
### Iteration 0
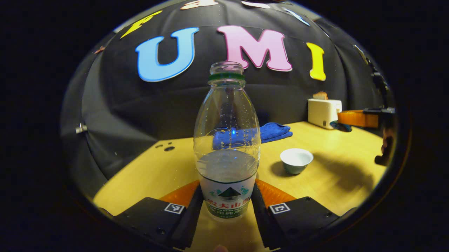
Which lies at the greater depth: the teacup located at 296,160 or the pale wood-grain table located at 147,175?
The pale wood-grain table is the farther one.
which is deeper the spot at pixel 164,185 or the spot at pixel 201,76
Looks like the spot at pixel 201,76.

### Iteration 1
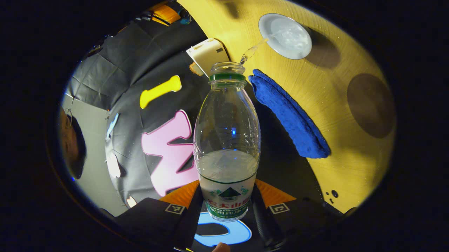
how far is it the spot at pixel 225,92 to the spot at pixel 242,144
I'd say 1.9 in.
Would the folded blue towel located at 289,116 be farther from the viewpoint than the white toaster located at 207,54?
Nope.
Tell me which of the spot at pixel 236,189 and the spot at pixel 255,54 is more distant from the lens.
Farther: the spot at pixel 255,54

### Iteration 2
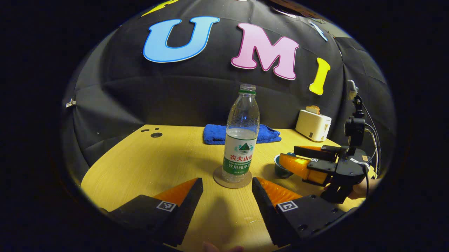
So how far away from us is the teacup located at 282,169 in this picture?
9.1 in from the camera.
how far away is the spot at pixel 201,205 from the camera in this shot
Around 6.6 in.
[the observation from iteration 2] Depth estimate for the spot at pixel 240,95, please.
It's about 7.1 in away.

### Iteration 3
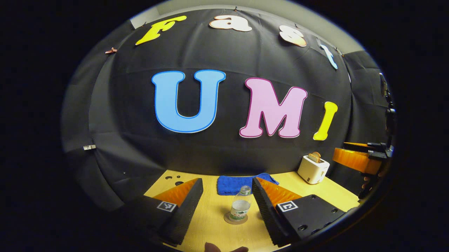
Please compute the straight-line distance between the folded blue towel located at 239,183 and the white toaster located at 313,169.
Somewhere around 18.8 in.
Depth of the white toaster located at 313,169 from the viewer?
About 19.0 in from the camera.
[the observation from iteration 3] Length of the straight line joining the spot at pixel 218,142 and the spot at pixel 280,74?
They're about 19.5 in apart.
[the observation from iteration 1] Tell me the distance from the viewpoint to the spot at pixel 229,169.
Roughly 3.4 in.
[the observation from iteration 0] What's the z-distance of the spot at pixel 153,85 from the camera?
I'd say 16.3 in.
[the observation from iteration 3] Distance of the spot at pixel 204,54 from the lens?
It's 16.3 in away.
